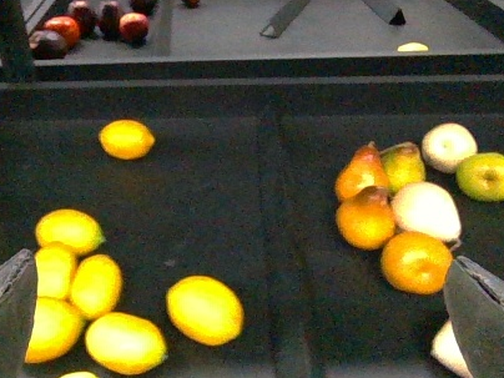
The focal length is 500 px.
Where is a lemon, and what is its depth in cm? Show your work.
Pixel: (205, 310)
Endpoints: (167, 311), (243, 311)
Size in the image = 243 − 167 = 76 px
Real size ≈ 8.0 cm
Depth = focal length × real size ÷ size in the image = 500 × 8.0 ÷ 76 = 52.6 cm
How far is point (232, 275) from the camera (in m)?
0.614
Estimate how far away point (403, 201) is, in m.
0.635
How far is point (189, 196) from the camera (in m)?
0.748
